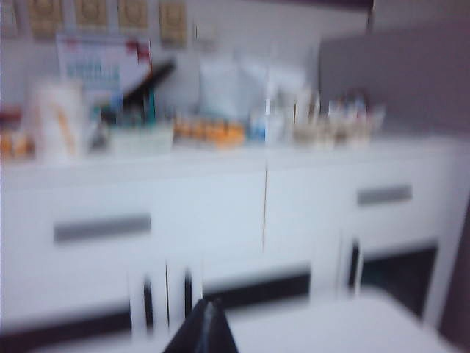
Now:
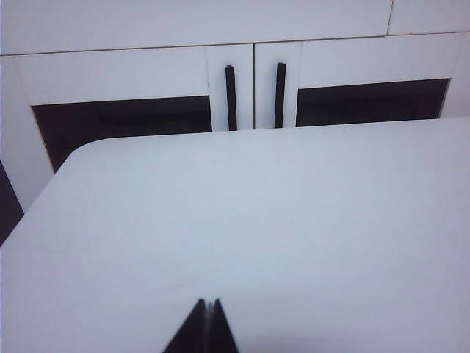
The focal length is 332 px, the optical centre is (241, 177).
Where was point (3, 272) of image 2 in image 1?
out of view
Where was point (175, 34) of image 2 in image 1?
[102, 266]
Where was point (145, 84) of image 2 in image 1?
[74, 304]
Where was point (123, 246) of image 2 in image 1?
out of view
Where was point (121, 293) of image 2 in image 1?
out of view
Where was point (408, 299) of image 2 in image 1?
out of view
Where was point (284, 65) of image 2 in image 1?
[190, 277]
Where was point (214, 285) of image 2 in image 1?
out of view
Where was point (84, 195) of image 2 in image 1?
out of view
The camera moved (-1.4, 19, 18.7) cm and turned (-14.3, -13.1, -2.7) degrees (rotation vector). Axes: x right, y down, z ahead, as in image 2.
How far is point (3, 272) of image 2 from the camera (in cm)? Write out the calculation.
In image 1: out of view, so can't triangulate
Depth ~ 26.7 cm
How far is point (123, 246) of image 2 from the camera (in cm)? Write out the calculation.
In image 1: out of view, so can't triangulate
Depth ~ 29.0 cm
